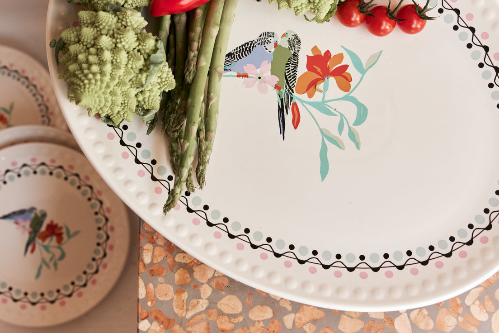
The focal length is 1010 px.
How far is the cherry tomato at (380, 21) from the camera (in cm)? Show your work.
Edges: (371, 9), (387, 34)
Actual size ~ 2.9 cm
Apparent size = sqrt((387 - 371)**2 + (34 - 9)**2) = 30 px
Depth = focal length * actual size / apparent size = 1010 * 2.9 / 30 = 97.6 cm
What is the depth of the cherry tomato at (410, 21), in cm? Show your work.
Edges: (401, 7), (419, 32)
Actual size ~ 3.0 cm
Apparent size = sqrt((419 - 401)**2 + (32 - 7)**2) = 31 px
Depth = focal length * actual size / apparent size = 1010 * 3.0 / 31 = 97.7 cm
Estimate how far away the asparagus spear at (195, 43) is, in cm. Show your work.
Edges: (203, 4), (187, 83)
Actual size ~ 7.6 cm
Apparent size = sqrt((203 - 187)**2 + (83 - 4)**2) = 81 px
Depth = focal length * actual size / apparent size = 1010 * 7.6 / 81 = 94.8 cm
